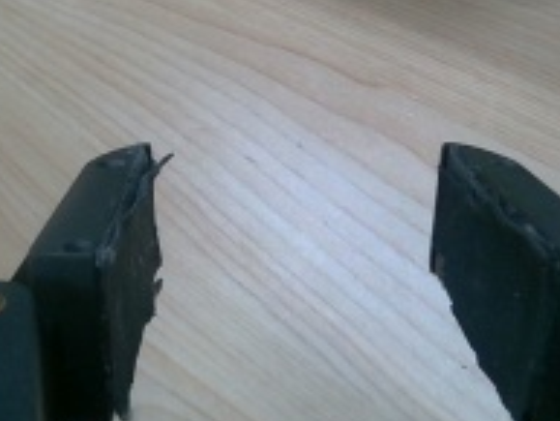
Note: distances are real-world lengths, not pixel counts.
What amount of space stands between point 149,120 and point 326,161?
7.3 centimetres

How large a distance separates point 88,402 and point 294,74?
173 millimetres

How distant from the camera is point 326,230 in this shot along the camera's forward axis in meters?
0.197

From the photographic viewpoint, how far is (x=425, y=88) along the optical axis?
213mm

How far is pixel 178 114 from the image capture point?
0.234 meters

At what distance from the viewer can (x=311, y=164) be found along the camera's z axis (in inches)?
8.24

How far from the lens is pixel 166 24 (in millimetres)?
260

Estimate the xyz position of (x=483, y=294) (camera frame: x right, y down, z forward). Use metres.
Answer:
(0.028, 0.011, 0.090)

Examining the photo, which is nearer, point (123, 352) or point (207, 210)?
point (123, 352)

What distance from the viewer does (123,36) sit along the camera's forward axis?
0.263 m

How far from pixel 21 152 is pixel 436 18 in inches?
6.55

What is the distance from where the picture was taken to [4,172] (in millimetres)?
240

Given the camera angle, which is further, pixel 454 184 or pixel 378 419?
pixel 378 419

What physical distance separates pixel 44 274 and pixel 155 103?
0.178 m

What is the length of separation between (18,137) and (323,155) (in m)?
0.126

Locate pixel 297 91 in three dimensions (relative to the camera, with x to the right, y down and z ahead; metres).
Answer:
(0.006, -0.043, 0.226)

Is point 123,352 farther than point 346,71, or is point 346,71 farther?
point 346,71

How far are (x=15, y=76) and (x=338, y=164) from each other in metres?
0.153

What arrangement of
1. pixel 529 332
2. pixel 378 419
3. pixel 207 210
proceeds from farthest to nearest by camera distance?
pixel 207 210
pixel 378 419
pixel 529 332

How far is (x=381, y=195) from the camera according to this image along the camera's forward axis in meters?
0.198

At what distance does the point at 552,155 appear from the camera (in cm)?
19.1

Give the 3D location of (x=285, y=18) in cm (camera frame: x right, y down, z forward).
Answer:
(0.2, -7.6, 24.5)

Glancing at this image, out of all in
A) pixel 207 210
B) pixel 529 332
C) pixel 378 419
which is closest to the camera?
pixel 529 332
